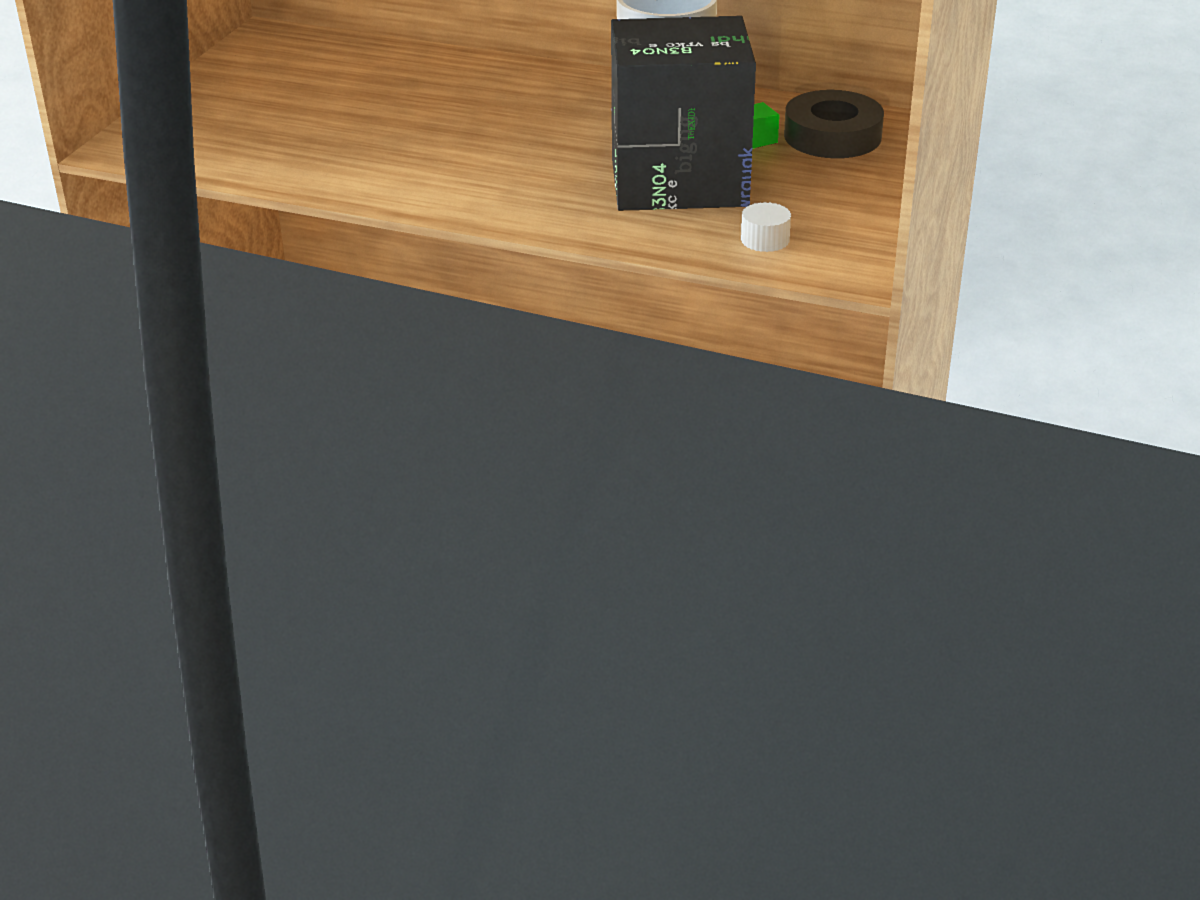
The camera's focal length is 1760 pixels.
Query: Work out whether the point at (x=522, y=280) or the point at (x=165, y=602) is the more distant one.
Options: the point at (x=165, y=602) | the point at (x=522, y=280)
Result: the point at (x=522, y=280)
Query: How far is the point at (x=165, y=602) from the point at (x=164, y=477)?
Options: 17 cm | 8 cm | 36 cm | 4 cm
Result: 36 cm
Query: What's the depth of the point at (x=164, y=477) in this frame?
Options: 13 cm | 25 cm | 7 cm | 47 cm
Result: 25 cm
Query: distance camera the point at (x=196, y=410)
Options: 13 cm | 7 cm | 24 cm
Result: 24 cm
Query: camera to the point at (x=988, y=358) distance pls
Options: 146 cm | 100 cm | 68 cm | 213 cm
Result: 213 cm
